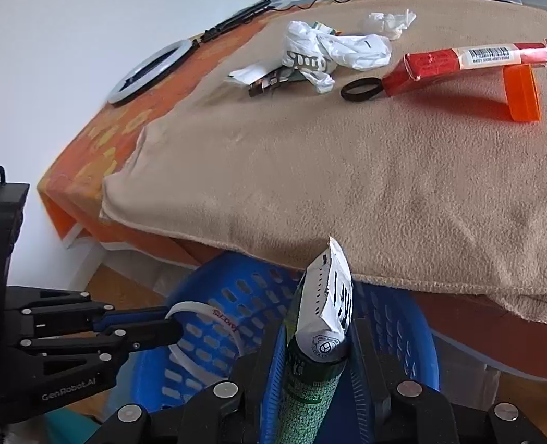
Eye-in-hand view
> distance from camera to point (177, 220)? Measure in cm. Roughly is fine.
27 centimeters
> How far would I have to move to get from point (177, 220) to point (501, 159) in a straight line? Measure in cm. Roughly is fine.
26 centimeters
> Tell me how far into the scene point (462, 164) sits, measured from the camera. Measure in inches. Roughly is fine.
7 inches
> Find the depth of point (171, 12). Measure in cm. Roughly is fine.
87 centimeters
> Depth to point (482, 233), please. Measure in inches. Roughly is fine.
6 inches
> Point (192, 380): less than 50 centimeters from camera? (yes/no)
Yes
